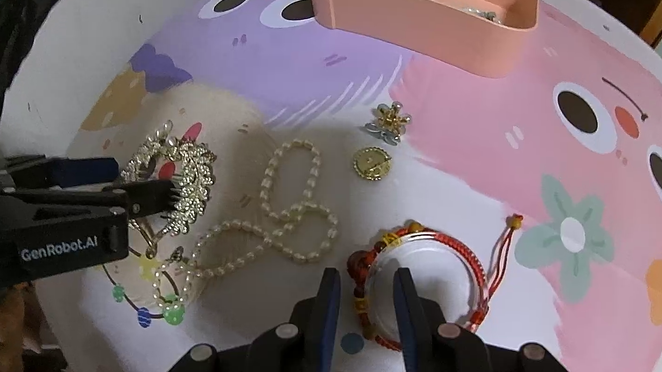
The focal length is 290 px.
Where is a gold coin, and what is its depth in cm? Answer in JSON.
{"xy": [371, 164], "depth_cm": 14.8}
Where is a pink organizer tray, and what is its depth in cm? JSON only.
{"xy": [436, 29], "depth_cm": 15.7}
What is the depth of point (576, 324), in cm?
11.6
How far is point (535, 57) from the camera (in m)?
0.188
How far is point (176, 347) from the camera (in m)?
0.116
